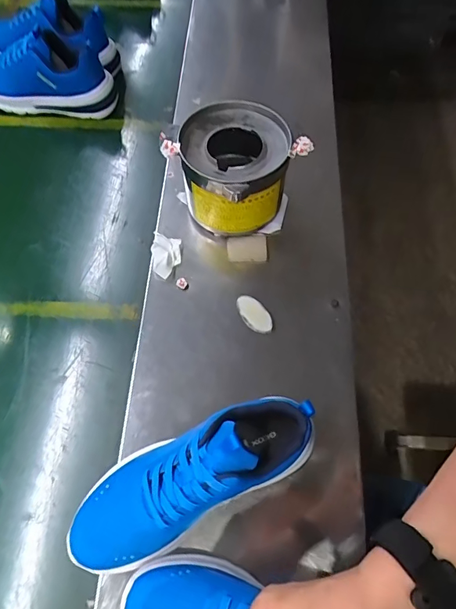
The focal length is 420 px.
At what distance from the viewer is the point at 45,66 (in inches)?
26.11

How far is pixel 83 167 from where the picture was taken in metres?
0.695

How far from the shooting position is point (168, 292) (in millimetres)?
564

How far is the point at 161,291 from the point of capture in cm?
56.5

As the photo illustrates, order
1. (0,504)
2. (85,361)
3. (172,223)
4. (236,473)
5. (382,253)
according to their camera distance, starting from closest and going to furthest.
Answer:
(236,473) < (0,504) < (85,361) < (172,223) < (382,253)

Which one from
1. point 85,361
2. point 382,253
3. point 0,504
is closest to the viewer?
point 0,504

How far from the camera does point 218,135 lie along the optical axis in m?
0.590

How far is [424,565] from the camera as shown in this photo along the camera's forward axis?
0.263 meters

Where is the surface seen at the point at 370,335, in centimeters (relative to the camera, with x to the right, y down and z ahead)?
(45.2, 9.8, 134.8)

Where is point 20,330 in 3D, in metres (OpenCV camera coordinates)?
(-0.278, 0.035, 0.567)

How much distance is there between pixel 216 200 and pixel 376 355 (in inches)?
36.82

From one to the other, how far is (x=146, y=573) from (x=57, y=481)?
16.1 cm

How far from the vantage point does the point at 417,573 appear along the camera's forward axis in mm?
262

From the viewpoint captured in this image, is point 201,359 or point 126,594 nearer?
point 126,594

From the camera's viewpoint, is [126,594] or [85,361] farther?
[85,361]

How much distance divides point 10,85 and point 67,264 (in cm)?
33.6

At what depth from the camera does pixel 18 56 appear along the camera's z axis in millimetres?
662

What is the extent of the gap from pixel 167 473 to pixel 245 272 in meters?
0.287

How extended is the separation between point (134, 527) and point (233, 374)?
0.666 feet

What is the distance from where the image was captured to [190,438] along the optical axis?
15.45 inches

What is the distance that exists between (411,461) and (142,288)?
2.839 feet

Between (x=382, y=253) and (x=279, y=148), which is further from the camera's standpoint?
(x=382, y=253)

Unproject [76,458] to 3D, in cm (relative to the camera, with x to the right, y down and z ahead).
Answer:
(-17.6, 17.9, 49.6)
